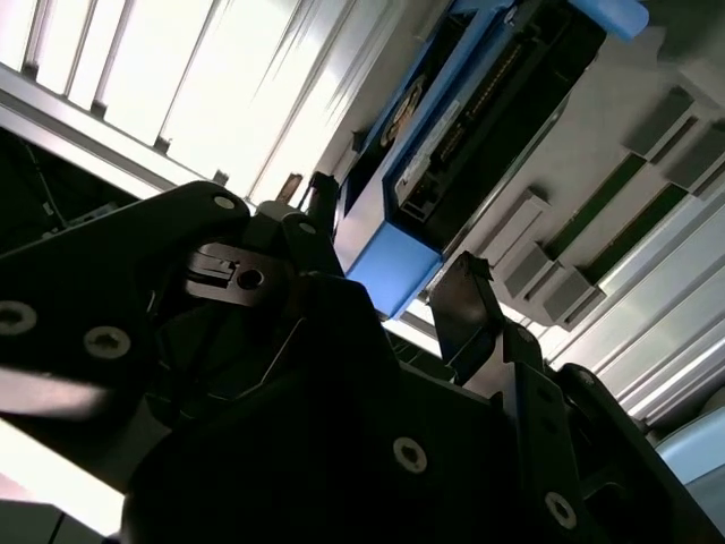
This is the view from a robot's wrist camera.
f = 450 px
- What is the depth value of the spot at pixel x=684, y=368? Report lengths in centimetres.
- 35.6 cm.
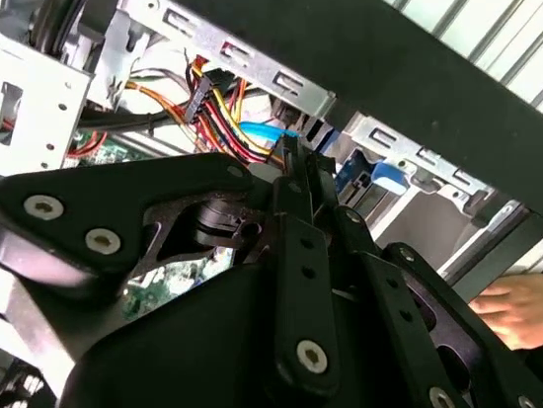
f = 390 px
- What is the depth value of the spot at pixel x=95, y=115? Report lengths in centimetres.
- 24.4 cm.
